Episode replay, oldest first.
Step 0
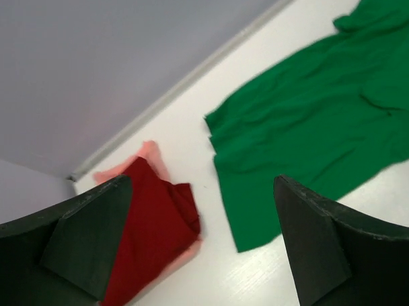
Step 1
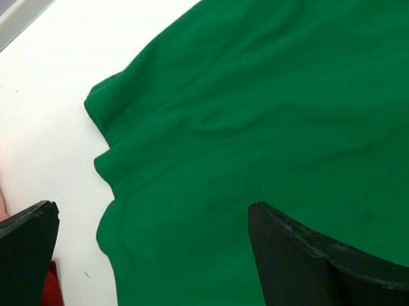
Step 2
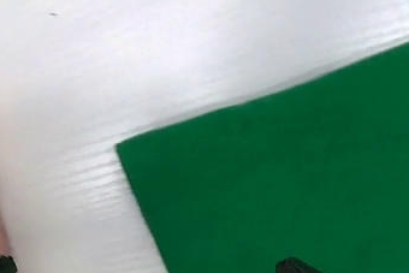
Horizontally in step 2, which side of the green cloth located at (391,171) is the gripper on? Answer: left
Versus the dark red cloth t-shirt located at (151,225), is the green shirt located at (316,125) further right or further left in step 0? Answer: right
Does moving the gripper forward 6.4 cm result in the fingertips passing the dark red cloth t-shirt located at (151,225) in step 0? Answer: no
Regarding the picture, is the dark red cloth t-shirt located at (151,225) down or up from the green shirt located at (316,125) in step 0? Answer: down
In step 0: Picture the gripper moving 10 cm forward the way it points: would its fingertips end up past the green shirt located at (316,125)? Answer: no
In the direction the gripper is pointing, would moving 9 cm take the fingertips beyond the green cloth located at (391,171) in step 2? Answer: yes
